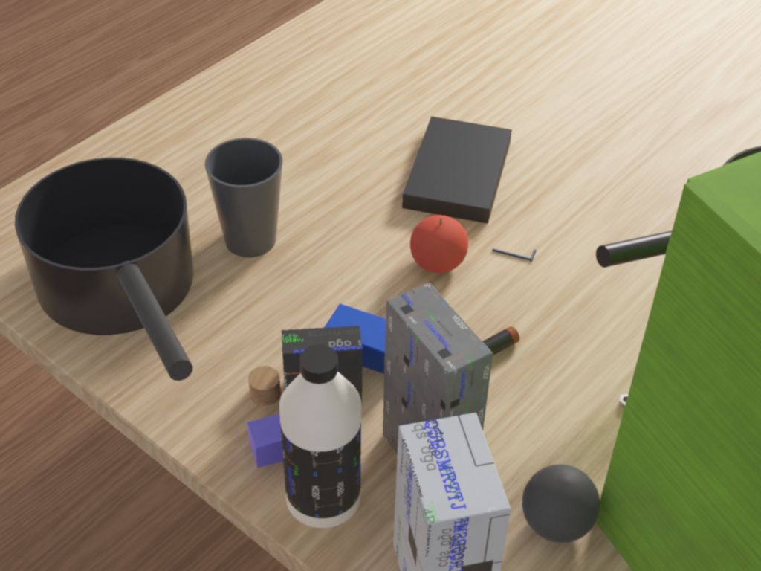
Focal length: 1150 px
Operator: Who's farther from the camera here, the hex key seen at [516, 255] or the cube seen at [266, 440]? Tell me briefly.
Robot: The hex key is farther.
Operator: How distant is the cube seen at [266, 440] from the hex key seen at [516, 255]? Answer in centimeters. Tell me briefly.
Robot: About 37.2 cm apart.
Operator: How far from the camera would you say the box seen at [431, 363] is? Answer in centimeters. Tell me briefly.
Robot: It's about 91.8 cm away.
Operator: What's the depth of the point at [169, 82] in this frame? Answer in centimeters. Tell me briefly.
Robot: The depth is 277.6 cm.
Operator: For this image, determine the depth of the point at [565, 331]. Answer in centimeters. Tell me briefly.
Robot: Estimated at 117.7 cm.
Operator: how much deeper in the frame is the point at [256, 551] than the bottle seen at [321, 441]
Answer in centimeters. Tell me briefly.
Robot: Roughly 95.3 cm.
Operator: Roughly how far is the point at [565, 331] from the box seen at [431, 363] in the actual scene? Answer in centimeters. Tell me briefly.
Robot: 30.0 cm or so.
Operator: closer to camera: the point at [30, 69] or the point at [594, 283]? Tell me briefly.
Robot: I'd say the point at [594, 283].
